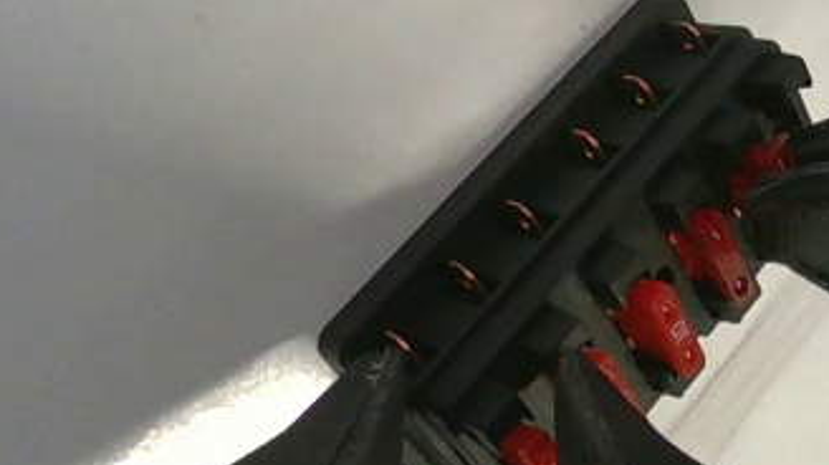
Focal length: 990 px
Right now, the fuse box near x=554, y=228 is 3 centimeters from the gripper tips.
